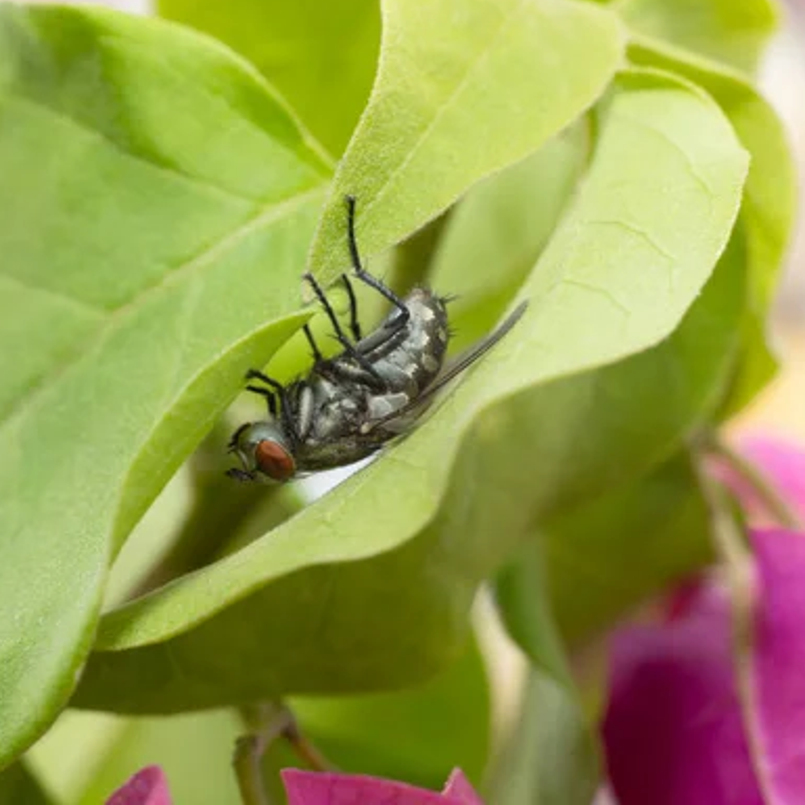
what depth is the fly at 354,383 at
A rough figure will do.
Looks like 3 in.
